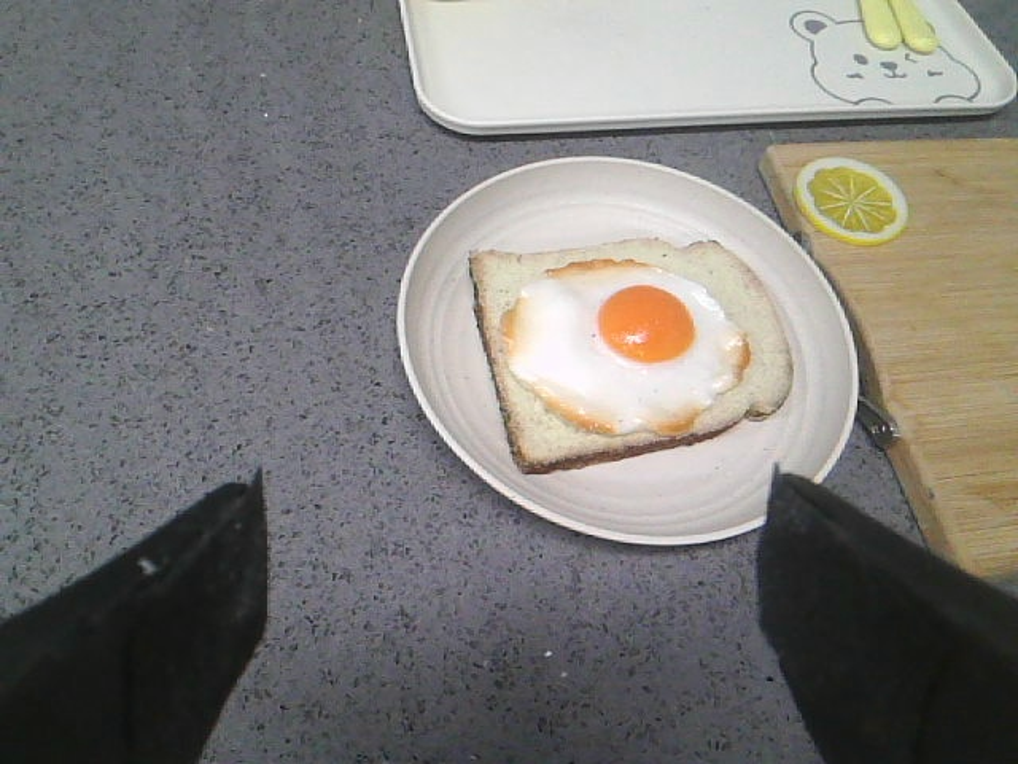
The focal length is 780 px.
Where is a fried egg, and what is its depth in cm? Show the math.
Pixel: (624, 346)
Edge pixels: (549, 271), (696, 418)
Apparent size = sqrt((696 - 549)^2 + (418 - 271)^2) = 208 px
Actual size: about 8.9 cm
Depth = focal length * actual size / apparent size = 780 * 8.9 / 208 = 33.4 cm
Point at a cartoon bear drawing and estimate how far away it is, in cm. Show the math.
Pixel: (861, 72)
Edge pixels: (810, 46), (972, 99)
Apparent size = sqrt((972 - 810)^2 + (99 - 46)^2) = 170 px
Actual size: about 10.3 cm
Depth = focal length * actual size / apparent size = 780 * 10.3 / 170 = 47.3 cm
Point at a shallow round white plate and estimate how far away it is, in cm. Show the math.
Pixel: (702, 492)
Edge pixels: (412, 255), (842, 446)
Apparent size = sqrt((842 - 412)^2 + (446 - 255)^2) = 471 px
Actual size: about 19.3 cm
Depth = focal length * actual size / apparent size = 780 * 19.3 / 471 = 32.0 cm
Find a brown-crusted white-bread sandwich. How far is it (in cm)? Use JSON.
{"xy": [546, 441], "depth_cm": 30.7}
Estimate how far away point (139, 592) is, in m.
0.075
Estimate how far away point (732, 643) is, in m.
0.289
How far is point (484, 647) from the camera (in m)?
0.279
